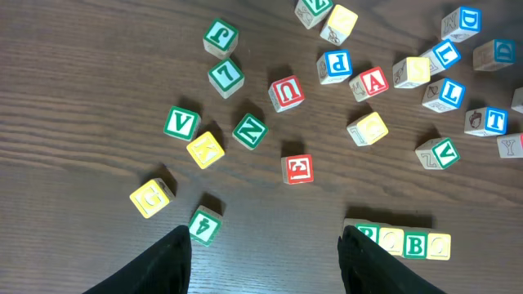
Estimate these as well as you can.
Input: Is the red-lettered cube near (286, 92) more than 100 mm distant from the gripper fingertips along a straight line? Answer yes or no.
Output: yes
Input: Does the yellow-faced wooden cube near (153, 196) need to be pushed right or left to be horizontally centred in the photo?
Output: right
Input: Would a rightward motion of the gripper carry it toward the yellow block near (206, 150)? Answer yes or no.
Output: no
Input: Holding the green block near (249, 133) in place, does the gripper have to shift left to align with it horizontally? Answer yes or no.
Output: yes
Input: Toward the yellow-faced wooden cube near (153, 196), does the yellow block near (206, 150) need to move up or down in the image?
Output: down
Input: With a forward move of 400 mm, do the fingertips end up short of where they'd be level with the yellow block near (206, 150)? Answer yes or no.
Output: no
